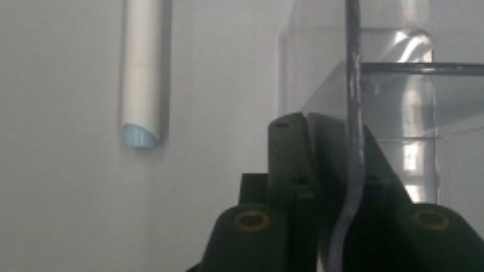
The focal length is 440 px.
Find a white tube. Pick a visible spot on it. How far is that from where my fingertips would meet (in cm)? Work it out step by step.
Where the fingertips would meet: pixel (300, 146), depth ~ 11.2 cm
White tube: pixel (148, 33), depth ~ 15.8 cm
Ahead = object depth - fingertip depth = 15.8 - 11.2 = 4.6 cm
Right of the fingertips ~ -5.1 cm
Down from the fingertips ~ -3.8 cm
Straight-line distance = sqrt(ahead**2 + right**2 + down**2) = sqrt(4.6**2 + (-5.1)**2 + (-3.8)**2) = 7.8 cm
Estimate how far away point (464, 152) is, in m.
0.168
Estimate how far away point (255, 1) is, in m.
0.169
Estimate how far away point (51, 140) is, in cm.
15.8
